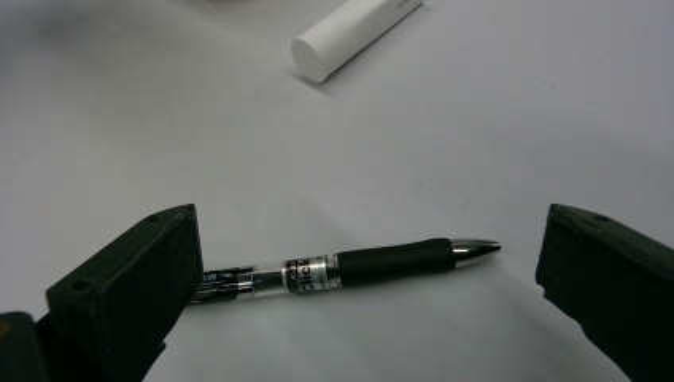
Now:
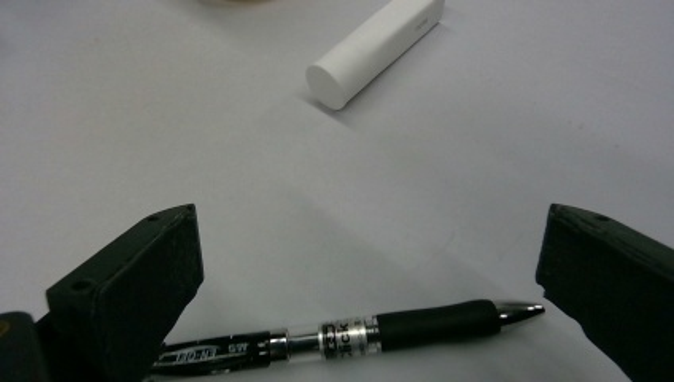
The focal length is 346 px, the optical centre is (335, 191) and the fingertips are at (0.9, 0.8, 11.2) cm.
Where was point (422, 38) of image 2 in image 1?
[406, 17]
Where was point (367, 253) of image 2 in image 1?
[338, 204]
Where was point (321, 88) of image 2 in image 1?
[305, 62]
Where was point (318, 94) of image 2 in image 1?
[304, 69]
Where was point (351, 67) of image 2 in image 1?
[332, 40]
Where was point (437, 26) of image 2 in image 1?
[422, 6]
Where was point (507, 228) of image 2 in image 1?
[474, 178]
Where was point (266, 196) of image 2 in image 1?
[250, 158]
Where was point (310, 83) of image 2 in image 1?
[295, 57]
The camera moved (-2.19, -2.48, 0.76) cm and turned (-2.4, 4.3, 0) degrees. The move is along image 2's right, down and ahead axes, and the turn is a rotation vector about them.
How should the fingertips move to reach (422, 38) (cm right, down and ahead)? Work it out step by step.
Match in image 1: (406, 17)
Lens distortion: small
With the camera's turn undone = (406, 17) rotated by (2.4, -4.3, 0) degrees = (381, 1)
Shift in x = 381 - 422 = -41 px
Pixels from centre = 381 - 335 = 46 px
Depth = (focal length * move right - pixels from centre * move ahead) / shift = (346 * (-2.19) - 46 * 0.76) / (-41) = (-757.74 - 34.96) / (-41) = -792.7 / (-41) = 19.3 cm
Right of the camera = (x - centre x) * depth / focal length = (422 - 335) * 19.3 / 346 = 4.9 cm
Down from the camera = (y - centre y) * depth / focal length = (38 - 191) * 19.3 / 346 = -8.5 cm
From the fingertips = (right, down, depth) - fingertips = (4.9, -8.5, 19.3) - (0.9, 0.8, 11.2) = (4.0, -9.3, 8.1) cm
Between the fingers? no
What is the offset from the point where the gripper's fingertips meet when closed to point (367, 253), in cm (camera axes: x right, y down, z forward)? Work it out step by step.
Match in image 1: (338, 204)
Lens distortion: small
With the camera's turn undone = (338, 204) rotated by (2.4, -4.3, 0) degrees = (312, 190)
Shift in y = 190 - 253 = -63 px
Pixels from centre = 190 - 191 = -1 px
Depth = (focal length * move down - pixels from centre * move ahead) / shift = (346 * (-2.48) - (-1) * 0.76) / (-63) = (-858.08 - (-0.76)) / (-63) = -857.32 / (-63) = 13.6 cm
Right of the camera = (x - centre x) * depth / focal length = (367 - 335) * 13.6 / 346 = 1.3 cm
Down from the camera = (y - centre y) * depth / focal length = (253 - 191) * 13.6 / 346 = 2.4 cm
From the fingertips = (right, down, depth) - fingertips = (1.3, 2.4, 13.6) - (0.9, 0.8, 11.2) = (0.4, 1.6, 2.4) cm
Between the fingers? no
